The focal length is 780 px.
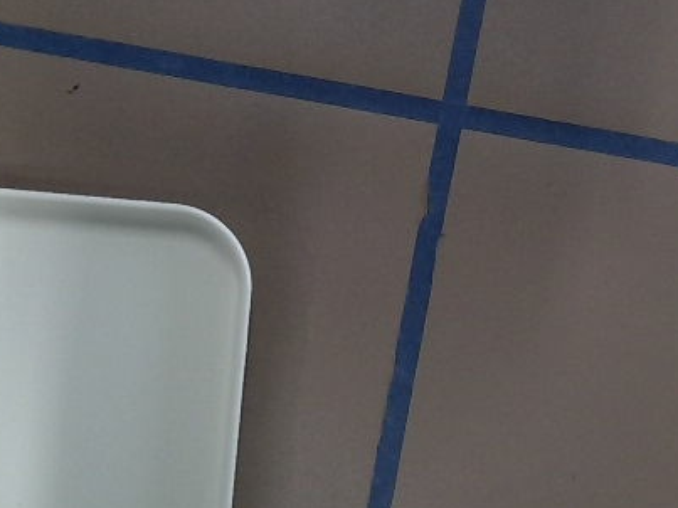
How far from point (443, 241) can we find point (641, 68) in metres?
0.111

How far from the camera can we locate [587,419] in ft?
1.083

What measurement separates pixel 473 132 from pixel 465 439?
5.17 inches

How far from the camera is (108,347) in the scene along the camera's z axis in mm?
331

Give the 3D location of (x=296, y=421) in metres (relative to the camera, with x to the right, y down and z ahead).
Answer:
(-0.018, 0.071, 0.332)

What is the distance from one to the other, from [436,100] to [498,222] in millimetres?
58

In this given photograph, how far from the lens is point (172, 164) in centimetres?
33.1

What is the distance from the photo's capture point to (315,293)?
33.1cm

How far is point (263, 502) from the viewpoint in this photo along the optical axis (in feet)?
1.091

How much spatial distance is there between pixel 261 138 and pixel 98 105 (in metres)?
0.070

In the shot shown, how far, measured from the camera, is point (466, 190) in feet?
1.081

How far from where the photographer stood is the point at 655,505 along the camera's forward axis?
33.0cm

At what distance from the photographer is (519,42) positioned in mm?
328

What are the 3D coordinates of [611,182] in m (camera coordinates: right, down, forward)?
(0.116, -0.030, 0.328)

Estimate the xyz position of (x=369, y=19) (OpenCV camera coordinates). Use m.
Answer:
(0.013, -0.099, 0.329)

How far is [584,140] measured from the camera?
0.328 m

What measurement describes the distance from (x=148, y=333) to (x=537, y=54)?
0.664 ft

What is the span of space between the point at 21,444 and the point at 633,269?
0.271 metres
